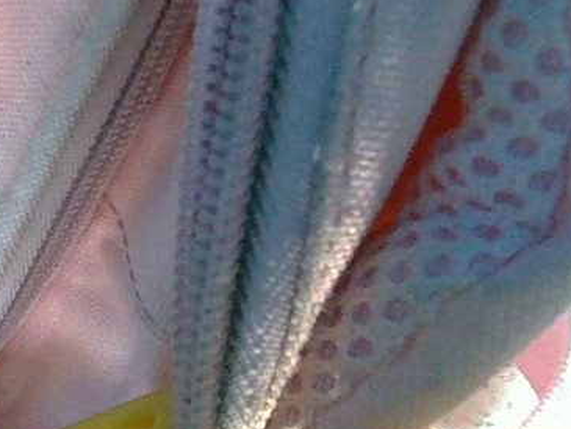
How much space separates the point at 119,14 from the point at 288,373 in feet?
0.223

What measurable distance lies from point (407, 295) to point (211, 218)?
0.074 feet

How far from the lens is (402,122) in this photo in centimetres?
6.6

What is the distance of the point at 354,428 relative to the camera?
0.224 ft

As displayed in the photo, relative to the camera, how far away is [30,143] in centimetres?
10.8

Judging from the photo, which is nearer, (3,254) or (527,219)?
(527,219)

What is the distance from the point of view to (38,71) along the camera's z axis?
0.346 feet

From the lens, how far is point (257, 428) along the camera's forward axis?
0.068m

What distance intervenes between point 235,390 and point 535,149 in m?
0.042

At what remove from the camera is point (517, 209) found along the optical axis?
6.9 cm

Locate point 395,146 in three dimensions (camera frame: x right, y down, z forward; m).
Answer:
(0.012, -0.007, 0.066)

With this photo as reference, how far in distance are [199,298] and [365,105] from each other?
27mm

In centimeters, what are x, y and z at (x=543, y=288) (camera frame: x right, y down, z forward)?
(2.7, 0.8, 6.8)

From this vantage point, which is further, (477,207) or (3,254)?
(3,254)

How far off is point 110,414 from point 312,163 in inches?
1.73

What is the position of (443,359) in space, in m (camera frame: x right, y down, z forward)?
(0.017, 0.016, 0.068)

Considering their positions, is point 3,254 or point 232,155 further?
point 3,254

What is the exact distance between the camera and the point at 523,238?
0.069m

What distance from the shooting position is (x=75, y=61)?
0.104m

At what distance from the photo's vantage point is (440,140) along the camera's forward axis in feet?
0.230
